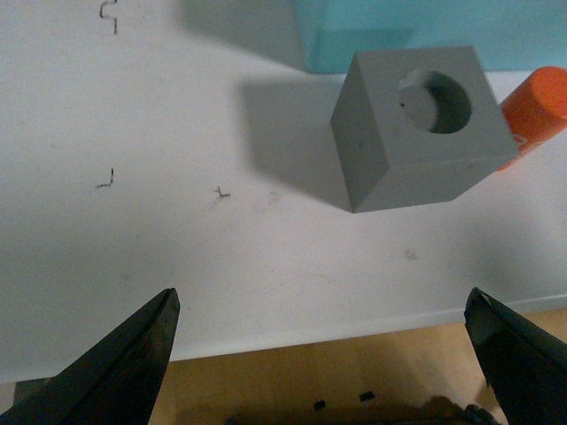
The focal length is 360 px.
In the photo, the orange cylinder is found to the right of the gripper.
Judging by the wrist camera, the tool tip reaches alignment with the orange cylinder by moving up.
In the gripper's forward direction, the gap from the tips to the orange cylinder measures 0.16 metres.
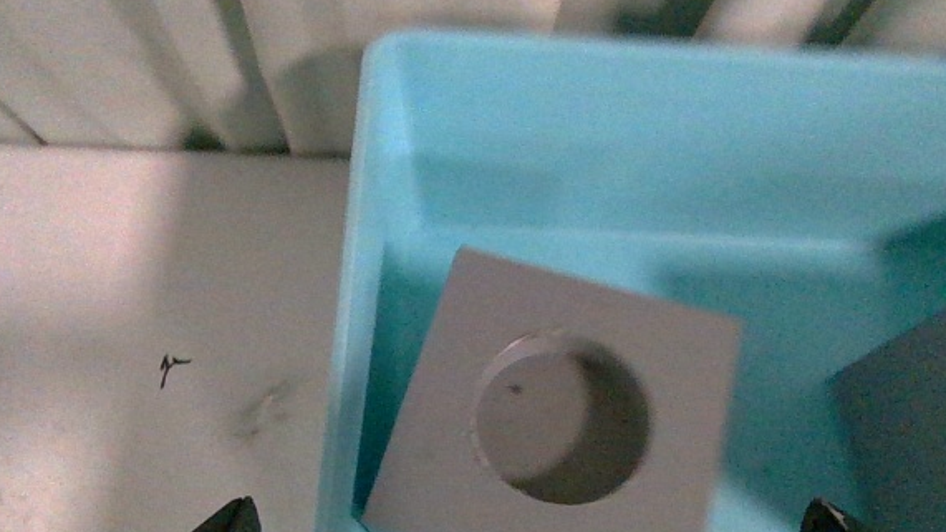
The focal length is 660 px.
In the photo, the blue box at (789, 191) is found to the right of the gripper.
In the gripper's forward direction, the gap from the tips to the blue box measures 0.20 metres.
